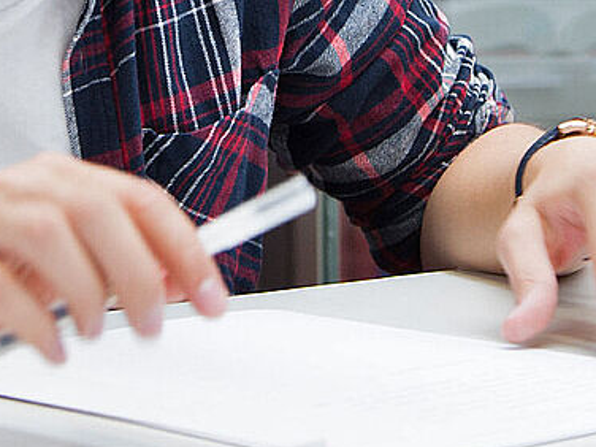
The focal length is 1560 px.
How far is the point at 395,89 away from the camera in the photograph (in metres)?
1.11

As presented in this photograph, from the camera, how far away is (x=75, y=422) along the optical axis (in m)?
0.57

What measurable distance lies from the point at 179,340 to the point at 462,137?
453 mm

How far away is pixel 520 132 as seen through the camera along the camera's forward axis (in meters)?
1.08

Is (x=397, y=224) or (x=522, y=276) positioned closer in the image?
(x=522, y=276)

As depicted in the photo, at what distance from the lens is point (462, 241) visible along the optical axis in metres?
0.99

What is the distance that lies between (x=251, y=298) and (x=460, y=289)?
0.39 feet

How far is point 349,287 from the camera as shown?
0.89 m

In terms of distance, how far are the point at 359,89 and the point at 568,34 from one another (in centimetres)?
184

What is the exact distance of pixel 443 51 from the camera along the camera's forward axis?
114cm

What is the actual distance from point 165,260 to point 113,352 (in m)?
0.22

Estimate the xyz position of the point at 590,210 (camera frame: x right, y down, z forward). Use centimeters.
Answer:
(14, -1, 76)

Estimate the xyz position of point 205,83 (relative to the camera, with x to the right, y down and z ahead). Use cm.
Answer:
(-6, -9, 105)

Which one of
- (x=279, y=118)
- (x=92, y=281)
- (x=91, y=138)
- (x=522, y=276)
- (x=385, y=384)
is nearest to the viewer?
(x=92, y=281)

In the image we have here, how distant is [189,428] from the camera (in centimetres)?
55

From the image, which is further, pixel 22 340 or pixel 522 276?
pixel 522 276

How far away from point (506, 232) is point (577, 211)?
39 mm

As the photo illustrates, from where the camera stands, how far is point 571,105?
2845 mm

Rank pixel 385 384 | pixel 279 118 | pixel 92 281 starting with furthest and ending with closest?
1. pixel 279 118
2. pixel 385 384
3. pixel 92 281

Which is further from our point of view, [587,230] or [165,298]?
[587,230]

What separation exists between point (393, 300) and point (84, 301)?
388mm

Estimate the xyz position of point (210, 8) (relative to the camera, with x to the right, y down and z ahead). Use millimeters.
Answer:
(-57, -141, 1035)

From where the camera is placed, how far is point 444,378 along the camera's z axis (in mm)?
620
